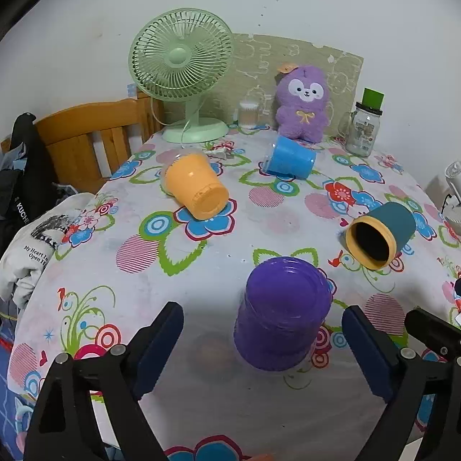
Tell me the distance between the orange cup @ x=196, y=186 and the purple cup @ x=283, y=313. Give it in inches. Best guess: 7.5 inches.
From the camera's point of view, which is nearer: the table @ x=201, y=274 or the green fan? The table sits closer.
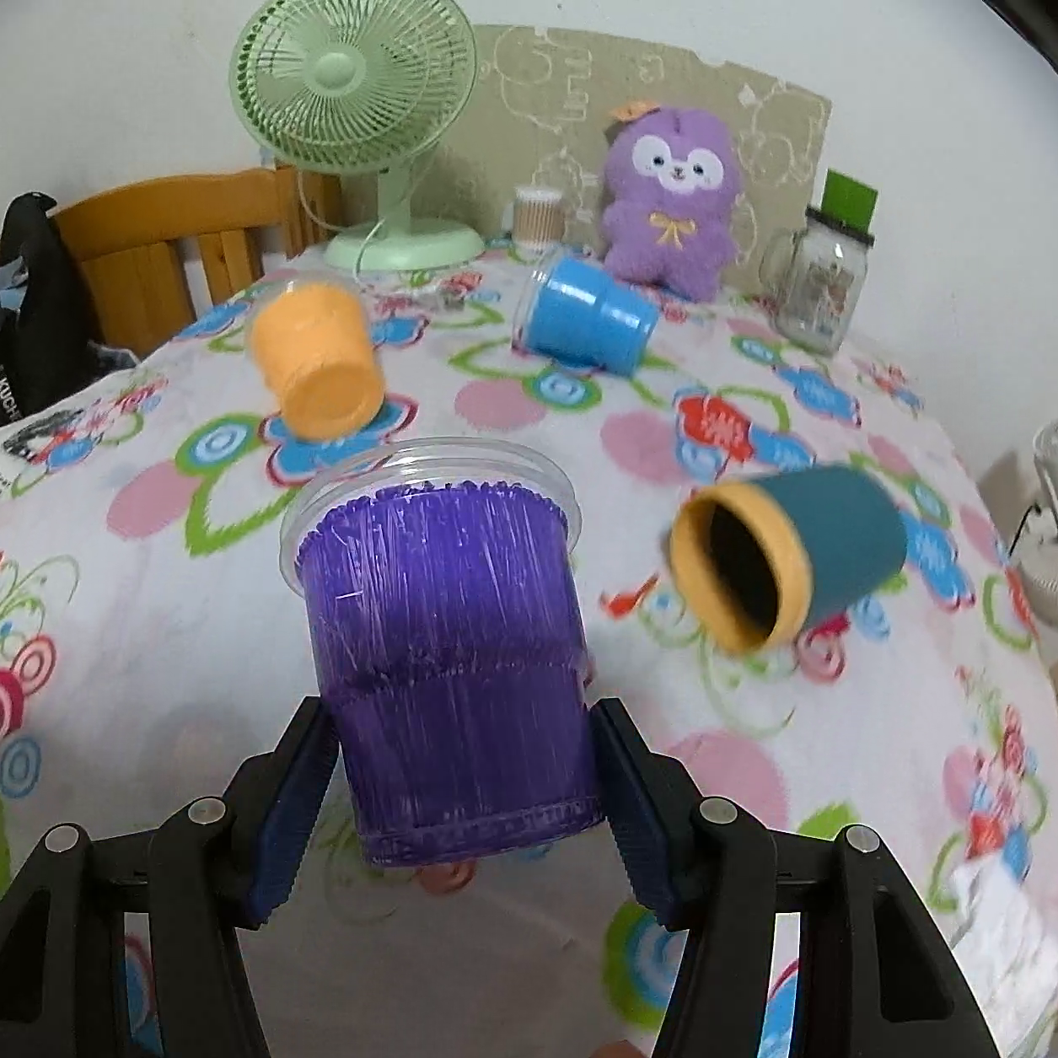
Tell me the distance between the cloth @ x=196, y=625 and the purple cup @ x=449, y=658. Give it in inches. Best guess: 5.7 inches.
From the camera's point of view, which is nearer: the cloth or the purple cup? The purple cup sits closer.
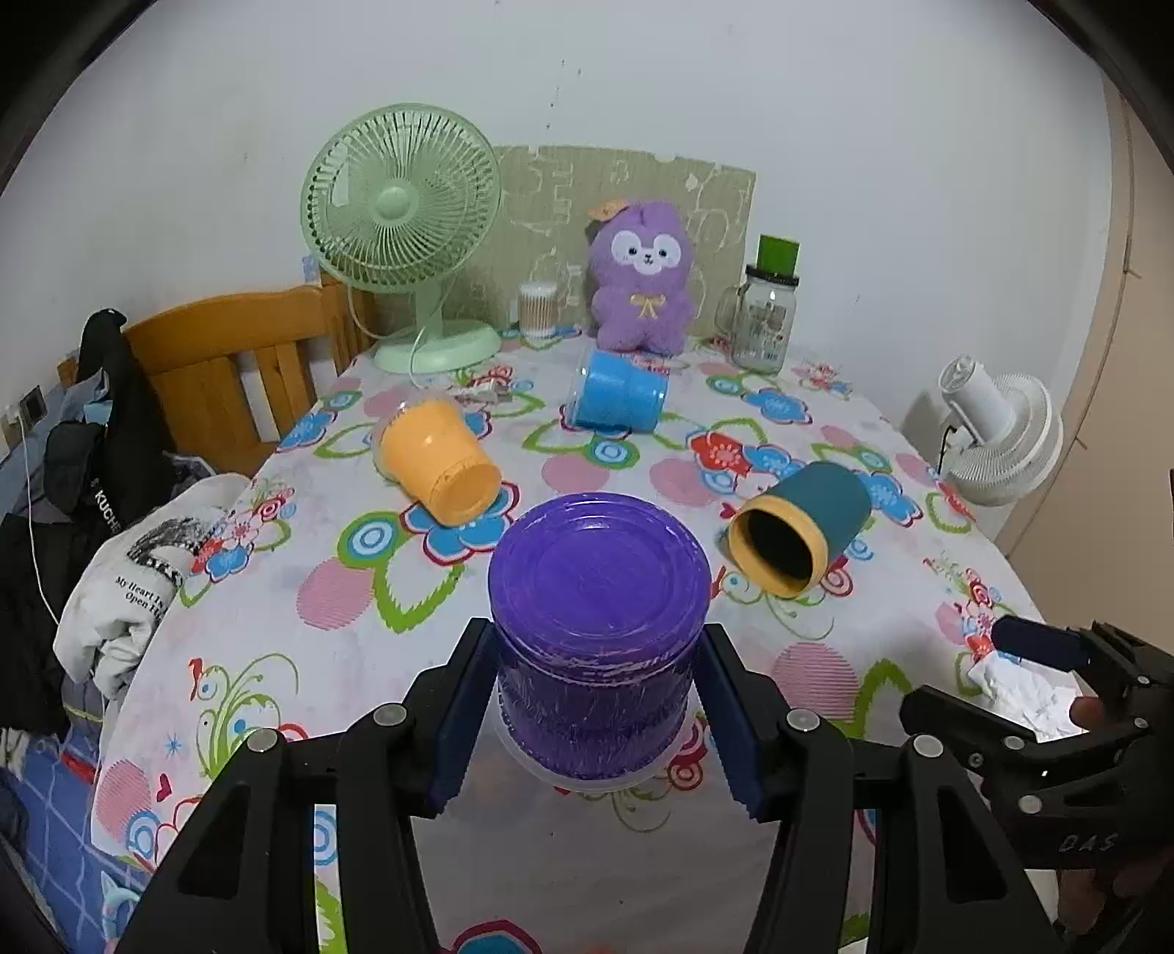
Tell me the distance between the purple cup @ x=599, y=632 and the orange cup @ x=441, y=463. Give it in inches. Best guess: 8.1 inches.
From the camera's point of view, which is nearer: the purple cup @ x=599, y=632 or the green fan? The purple cup sits closer.
